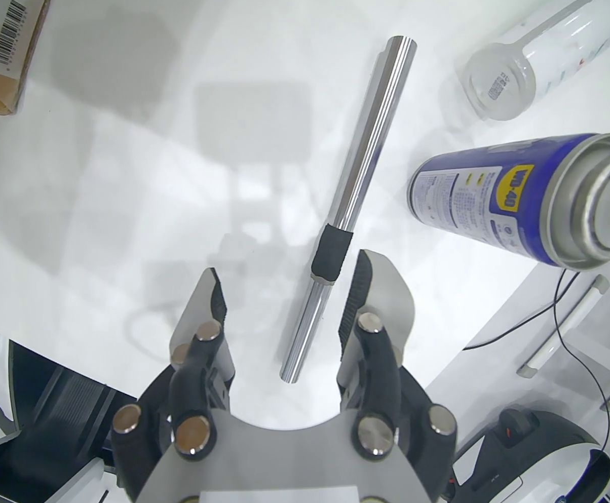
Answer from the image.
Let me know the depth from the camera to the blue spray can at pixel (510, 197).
about 9 cm
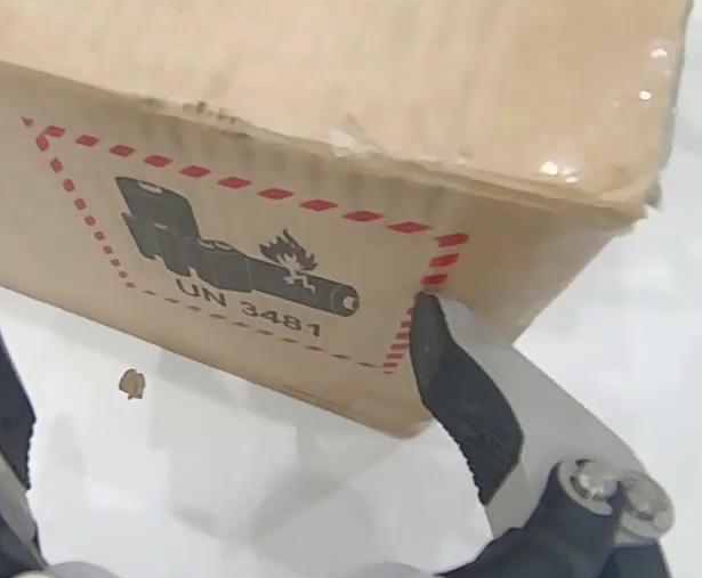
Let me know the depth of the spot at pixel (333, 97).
about 9 cm
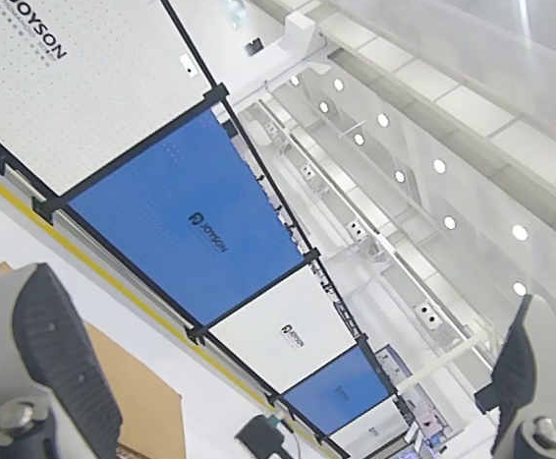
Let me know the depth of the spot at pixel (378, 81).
about 892 cm
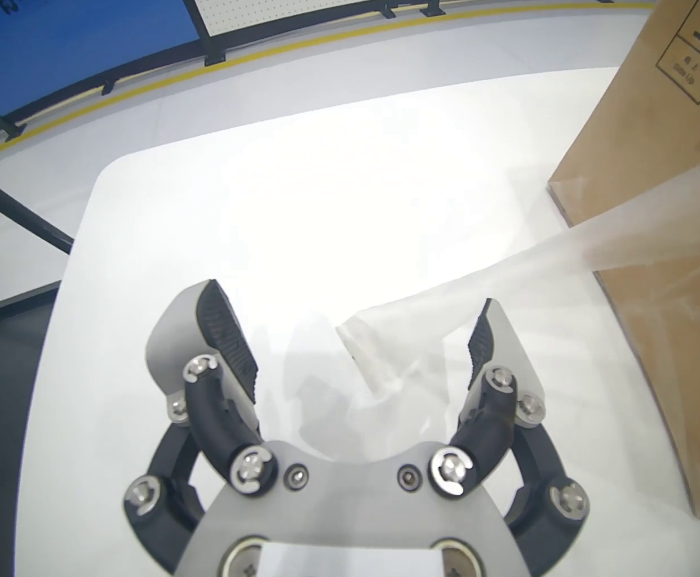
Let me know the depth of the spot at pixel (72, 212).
about 118 cm
